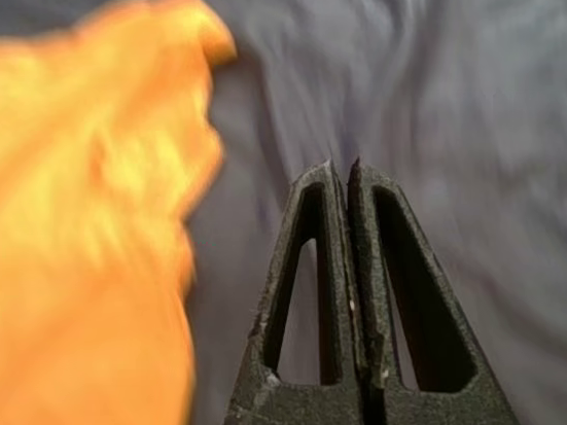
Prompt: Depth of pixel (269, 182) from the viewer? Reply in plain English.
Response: In this image, the depth of pixel (269, 182) is roughly 48.9 centimeters.

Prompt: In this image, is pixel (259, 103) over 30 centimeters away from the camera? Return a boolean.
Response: True

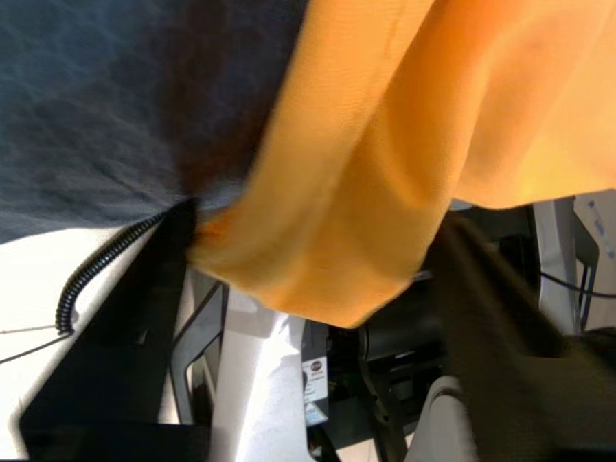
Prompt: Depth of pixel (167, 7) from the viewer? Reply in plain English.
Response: In this image, the depth of pixel (167, 7) is roughly 6.6 centimeters.

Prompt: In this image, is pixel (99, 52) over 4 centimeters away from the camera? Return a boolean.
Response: True

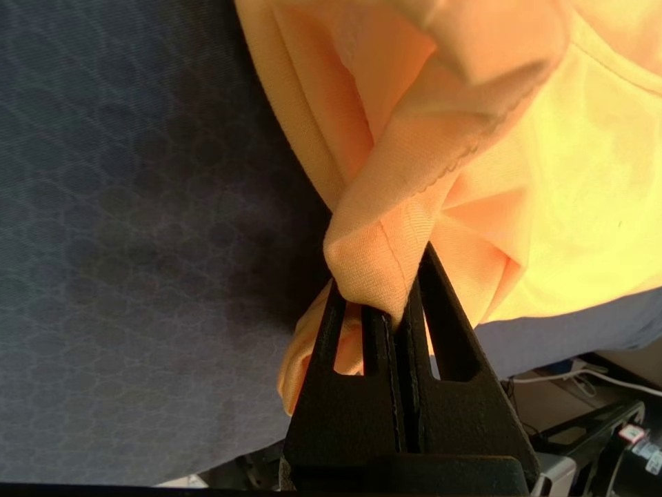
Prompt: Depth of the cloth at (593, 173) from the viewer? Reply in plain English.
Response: In this image, the depth of the cloth at (593, 173) is roughly 18.8 centimeters.

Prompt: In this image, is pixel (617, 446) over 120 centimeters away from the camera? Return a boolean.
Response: False

